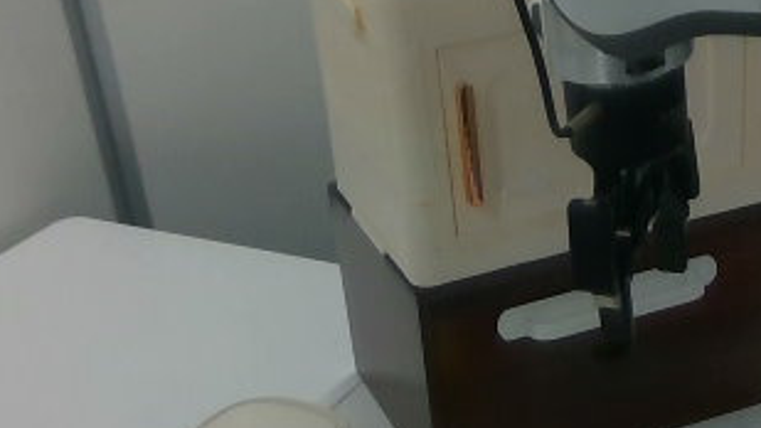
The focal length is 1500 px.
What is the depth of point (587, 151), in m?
0.928
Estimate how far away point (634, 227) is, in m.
0.944
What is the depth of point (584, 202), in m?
0.915
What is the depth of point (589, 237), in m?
0.925
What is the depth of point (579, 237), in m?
0.923
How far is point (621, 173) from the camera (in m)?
0.926
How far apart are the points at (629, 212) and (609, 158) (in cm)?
3.9
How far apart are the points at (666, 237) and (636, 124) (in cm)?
14.0
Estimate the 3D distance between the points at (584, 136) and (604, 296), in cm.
10.3
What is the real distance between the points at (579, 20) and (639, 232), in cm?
20.9
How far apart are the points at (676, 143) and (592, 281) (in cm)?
9.9
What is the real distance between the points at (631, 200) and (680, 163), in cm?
9.0
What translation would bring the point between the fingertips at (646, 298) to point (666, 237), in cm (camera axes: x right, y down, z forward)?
1.5, -4.4, 1.9
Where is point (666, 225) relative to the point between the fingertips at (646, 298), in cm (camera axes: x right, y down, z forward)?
1.5, -5.1, 1.4
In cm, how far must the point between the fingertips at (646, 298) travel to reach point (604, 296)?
6.5
